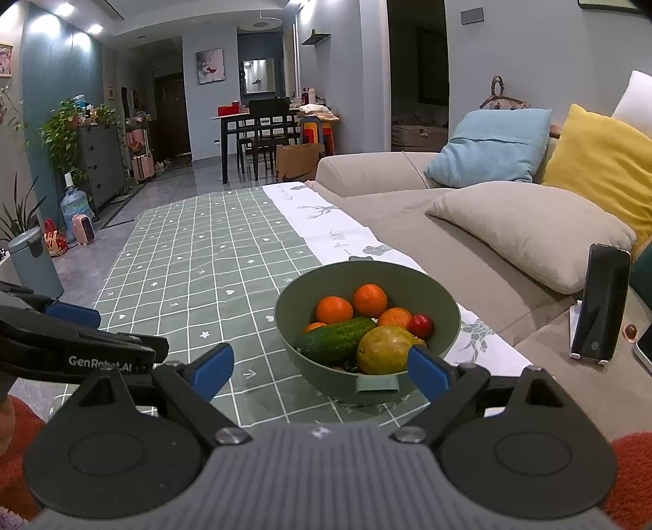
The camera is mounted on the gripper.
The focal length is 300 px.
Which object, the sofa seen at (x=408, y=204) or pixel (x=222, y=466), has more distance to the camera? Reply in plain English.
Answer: Measured from the camera, the farther of the sofa seen at (x=408, y=204) and pixel (x=222, y=466) is the sofa seen at (x=408, y=204).
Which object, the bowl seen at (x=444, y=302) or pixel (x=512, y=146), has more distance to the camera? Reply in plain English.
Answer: Measured from the camera, the farther of the bowl seen at (x=444, y=302) and pixel (x=512, y=146) is pixel (x=512, y=146).
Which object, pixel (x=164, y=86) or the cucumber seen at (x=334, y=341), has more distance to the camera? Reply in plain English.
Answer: Measured from the camera, the farther of pixel (x=164, y=86) and the cucumber seen at (x=334, y=341) is pixel (x=164, y=86).
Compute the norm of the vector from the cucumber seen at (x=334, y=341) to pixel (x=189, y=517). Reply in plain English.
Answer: As the crow flies, the cucumber seen at (x=334, y=341) to pixel (x=189, y=517) is 26.1 cm.
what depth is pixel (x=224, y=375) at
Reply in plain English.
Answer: Pixel (x=224, y=375) lies at roughly 11.8 cm from the camera.
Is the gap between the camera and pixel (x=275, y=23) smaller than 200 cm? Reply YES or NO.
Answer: NO
